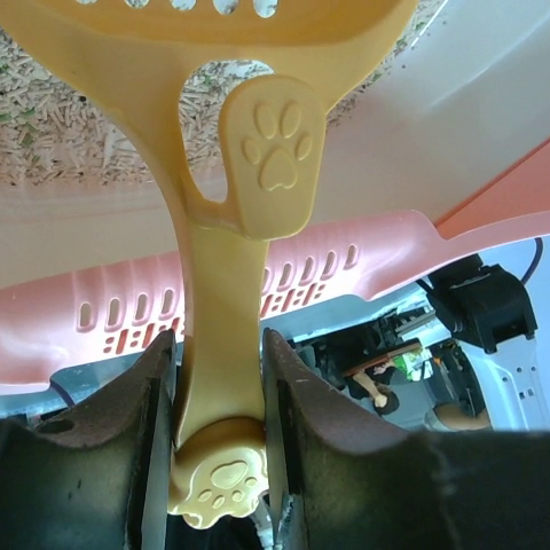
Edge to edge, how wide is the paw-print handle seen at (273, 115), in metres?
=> about 0.020 metres
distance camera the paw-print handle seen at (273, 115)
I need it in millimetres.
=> about 86 millimetres
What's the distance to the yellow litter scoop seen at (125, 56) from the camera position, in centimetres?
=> about 8.7 centimetres
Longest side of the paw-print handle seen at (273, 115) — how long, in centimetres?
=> about 3.3 centimetres
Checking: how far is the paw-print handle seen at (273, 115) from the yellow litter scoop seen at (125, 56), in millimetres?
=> about 31 millimetres
